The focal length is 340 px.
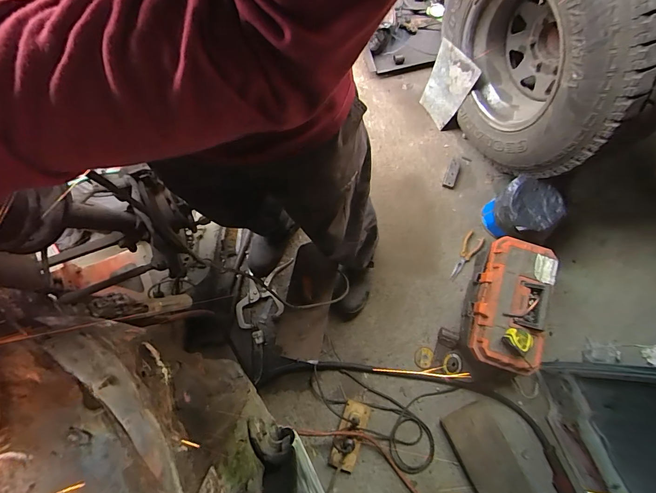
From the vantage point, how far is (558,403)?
1125 millimetres

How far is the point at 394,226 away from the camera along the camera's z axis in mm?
1314

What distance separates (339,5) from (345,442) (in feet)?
3.854

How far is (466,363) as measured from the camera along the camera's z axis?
47.00 inches

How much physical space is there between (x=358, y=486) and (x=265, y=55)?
1253mm

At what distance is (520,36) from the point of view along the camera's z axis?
3.625 ft

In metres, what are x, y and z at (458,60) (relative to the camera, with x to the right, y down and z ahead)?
(0.445, -0.636, 1.174)

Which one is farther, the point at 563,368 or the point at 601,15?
the point at 563,368

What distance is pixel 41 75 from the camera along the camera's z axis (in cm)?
15.1

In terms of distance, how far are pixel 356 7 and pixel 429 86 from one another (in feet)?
4.266

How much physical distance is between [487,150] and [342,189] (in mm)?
886

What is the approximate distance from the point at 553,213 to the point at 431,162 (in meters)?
0.462

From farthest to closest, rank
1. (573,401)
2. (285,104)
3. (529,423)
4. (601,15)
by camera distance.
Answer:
1. (529,423)
2. (573,401)
3. (601,15)
4. (285,104)

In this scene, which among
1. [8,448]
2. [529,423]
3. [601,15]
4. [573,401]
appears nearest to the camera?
[8,448]

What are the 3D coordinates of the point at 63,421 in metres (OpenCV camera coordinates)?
(-0.210, 0.139, 0.272)

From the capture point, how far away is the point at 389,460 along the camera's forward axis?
43.65 inches

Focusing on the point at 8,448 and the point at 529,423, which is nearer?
the point at 8,448

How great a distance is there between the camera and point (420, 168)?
134.1cm

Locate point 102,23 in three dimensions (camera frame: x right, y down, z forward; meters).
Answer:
(-0.101, -0.100, 0.154)

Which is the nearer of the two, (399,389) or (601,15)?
(601,15)

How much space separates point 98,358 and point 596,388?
49.25 inches

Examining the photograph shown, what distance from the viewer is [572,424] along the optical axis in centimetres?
108.8

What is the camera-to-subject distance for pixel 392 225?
131.7cm
